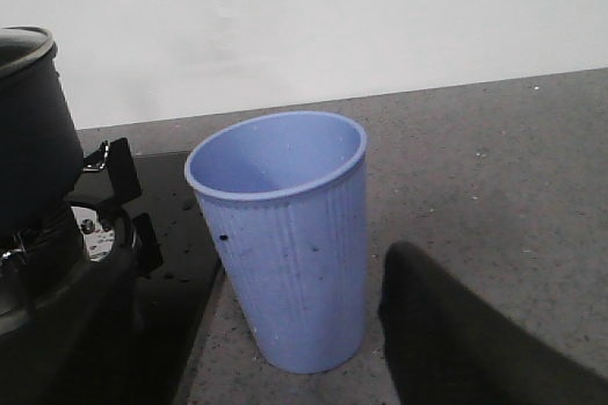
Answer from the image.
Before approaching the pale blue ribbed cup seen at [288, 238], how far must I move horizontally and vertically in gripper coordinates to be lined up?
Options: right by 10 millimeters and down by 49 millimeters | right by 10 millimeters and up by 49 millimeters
right by 10 millimeters and down by 49 millimeters
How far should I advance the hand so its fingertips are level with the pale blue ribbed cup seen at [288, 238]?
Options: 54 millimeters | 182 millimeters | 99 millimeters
99 millimeters
